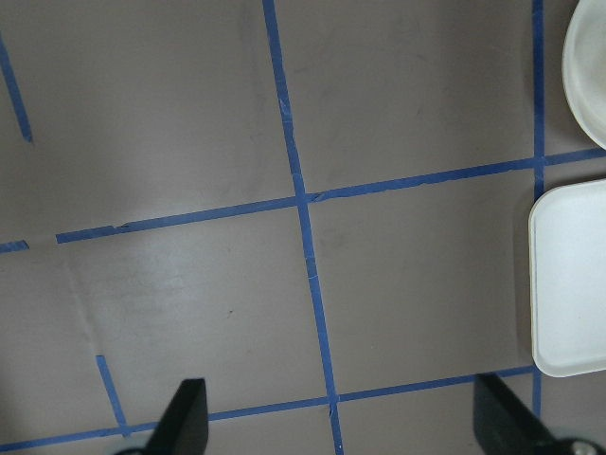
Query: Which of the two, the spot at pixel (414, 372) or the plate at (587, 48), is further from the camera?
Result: The spot at pixel (414, 372).
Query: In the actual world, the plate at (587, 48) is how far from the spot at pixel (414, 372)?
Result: 0.370 m.
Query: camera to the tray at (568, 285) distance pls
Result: 0.471 m.
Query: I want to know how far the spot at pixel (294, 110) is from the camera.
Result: 0.412 m.
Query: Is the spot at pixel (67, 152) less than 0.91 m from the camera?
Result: Yes.
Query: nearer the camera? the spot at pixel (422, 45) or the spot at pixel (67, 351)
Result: The spot at pixel (422, 45).
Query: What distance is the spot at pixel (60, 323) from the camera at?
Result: 0.469 m.
